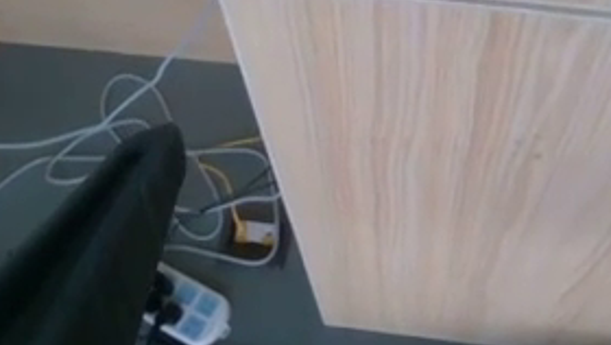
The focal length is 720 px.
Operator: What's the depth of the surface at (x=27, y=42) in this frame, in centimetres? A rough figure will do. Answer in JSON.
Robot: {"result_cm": 146}
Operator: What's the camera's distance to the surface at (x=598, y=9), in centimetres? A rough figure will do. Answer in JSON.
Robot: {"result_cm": 42}
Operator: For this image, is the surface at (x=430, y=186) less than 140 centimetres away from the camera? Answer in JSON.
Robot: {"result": true}
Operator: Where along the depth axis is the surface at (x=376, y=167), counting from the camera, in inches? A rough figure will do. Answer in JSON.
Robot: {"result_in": 26}
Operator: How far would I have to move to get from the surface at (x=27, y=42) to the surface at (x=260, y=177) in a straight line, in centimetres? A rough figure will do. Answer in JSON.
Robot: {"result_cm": 55}
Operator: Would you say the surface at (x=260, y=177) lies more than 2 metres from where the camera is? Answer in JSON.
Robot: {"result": false}
